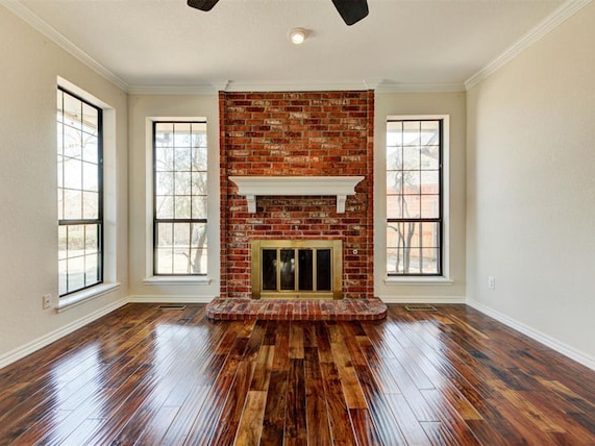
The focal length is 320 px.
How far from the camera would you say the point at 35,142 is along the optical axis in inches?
98.8

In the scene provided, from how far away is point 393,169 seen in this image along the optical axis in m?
3.98

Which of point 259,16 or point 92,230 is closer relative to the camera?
point 259,16

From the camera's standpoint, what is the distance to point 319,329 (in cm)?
298

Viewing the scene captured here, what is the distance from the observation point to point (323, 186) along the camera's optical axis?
3534 millimetres

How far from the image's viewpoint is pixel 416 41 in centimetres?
286

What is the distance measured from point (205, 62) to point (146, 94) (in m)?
1.10

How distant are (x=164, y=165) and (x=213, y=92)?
1.10 meters

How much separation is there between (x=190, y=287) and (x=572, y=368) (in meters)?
3.65

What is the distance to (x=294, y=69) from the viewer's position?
3.41 meters

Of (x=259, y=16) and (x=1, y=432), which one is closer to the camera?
(x=1, y=432)

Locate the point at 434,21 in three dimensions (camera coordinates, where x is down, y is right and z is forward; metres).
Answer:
(-1.63, 1.10, 2.56)

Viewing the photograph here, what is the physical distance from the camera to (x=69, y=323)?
2874 mm

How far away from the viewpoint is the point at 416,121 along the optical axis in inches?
157

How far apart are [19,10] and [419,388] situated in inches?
152

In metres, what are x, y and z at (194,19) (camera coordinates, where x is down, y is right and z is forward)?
(-1.64, -0.83, 2.53)

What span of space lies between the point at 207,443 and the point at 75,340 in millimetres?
1931

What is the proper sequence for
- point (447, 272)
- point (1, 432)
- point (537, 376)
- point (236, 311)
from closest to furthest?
point (1, 432), point (537, 376), point (236, 311), point (447, 272)

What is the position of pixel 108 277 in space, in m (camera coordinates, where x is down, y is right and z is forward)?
(0.63, -2.19, 3.64)

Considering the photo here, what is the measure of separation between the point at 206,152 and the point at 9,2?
2.02 m

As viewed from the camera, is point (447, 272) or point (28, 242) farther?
point (447, 272)

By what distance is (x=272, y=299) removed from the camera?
378 cm

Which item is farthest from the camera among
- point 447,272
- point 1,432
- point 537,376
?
point 447,272
